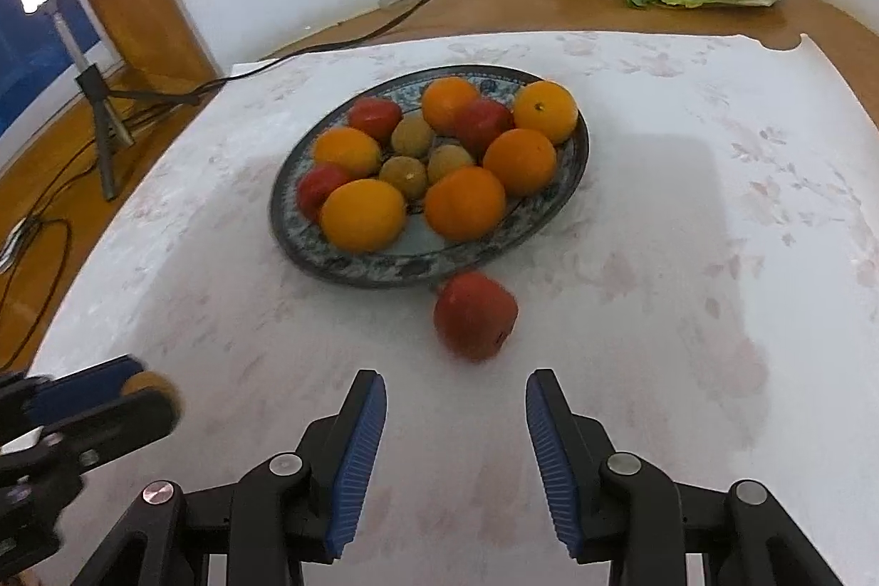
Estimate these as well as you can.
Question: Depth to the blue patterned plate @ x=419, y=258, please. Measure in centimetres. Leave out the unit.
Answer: 20.0

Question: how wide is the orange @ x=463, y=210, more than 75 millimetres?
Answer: Nope

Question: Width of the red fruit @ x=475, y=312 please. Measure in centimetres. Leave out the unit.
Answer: 2.9

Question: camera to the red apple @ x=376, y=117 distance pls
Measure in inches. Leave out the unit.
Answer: 9.4

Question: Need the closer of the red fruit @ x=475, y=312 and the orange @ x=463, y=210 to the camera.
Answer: red fruit

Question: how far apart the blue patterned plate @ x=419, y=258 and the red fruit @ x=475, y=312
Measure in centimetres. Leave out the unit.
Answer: 5.5

